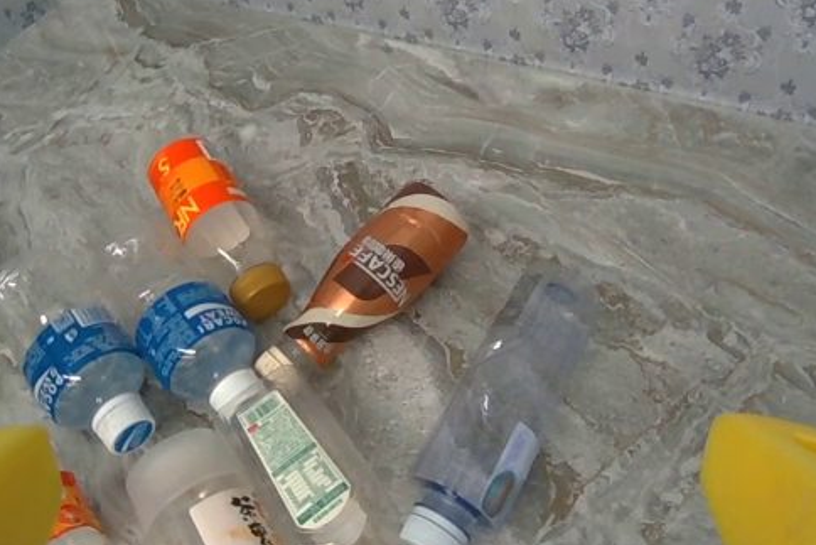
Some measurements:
Pushing the orange bottle seen at (199,188) from its left side in the image, would it travel toward the middle or the edge of the photo? -> the middle
Sliding the brown bottle seen at (380,270) straight sideways in the image until it meets the orange bottle seen at (199,188), which direction would it travel: right or left? -> left
If a horizontal line sweeps up the photo from its bottom edge, which would it touch first, the orange bottle seen at (199,188) or the brown bottle seen at (380,270)? -> the brown bottle
